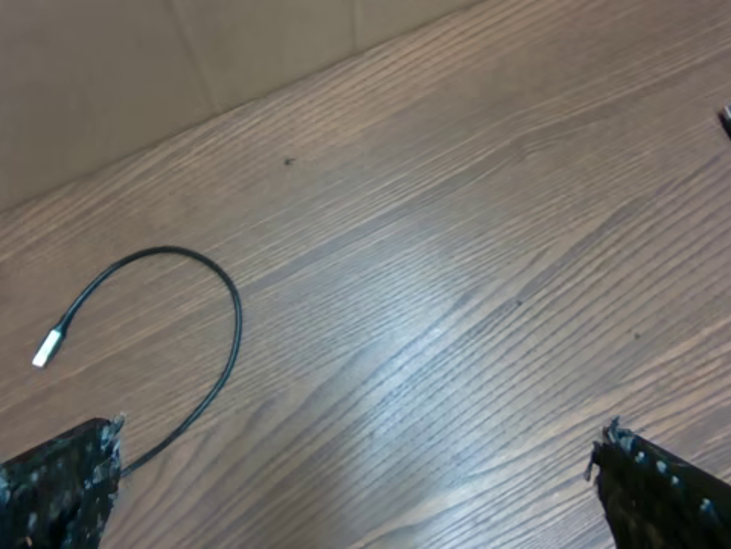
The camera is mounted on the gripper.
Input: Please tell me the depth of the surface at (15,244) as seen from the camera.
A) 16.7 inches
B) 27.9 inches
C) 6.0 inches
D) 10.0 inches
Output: A) 16.7 inches
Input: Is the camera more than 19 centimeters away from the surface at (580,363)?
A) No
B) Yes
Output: B) Yes
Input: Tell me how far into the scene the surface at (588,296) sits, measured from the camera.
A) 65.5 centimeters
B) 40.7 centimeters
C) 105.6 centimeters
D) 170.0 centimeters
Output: B) 40.7 centimeters
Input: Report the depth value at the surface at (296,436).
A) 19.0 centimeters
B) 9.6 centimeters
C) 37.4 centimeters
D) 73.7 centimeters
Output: C) 37.4 centimeters
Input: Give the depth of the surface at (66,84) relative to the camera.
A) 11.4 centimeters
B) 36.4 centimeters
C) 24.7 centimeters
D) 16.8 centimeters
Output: B) 36.4 centimeters
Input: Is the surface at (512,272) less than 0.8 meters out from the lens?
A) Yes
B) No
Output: A) Yes
